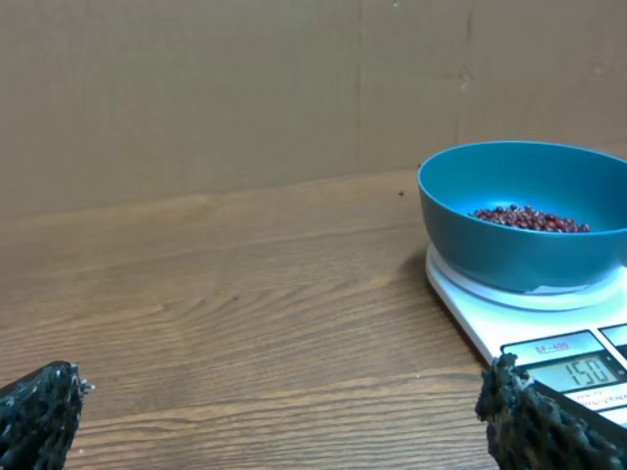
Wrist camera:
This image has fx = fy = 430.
### How far from the camera would you say the spot at <363, 411> is? Use metres. Leave out the unit.
0.281

### What's the straight distance from the spot at <426, 328> over to the spot at <48, 109>? Use metres. Leave out the unit.
0.519

### i need the depth for the spot at <621, 419>
Use metres. Leave out the unit.
0.254

### I need to know which is nearer the camera, the spot at <119, 259> or the spot at <363, 84>.
spot at <119, 259>

### The spot at <426, 328> is how far from the camera? Use metres. Leave out the unit.
0.347

### Depth reading at the spot at <48, 109>? Use metres. Leave out the unit.
0.519

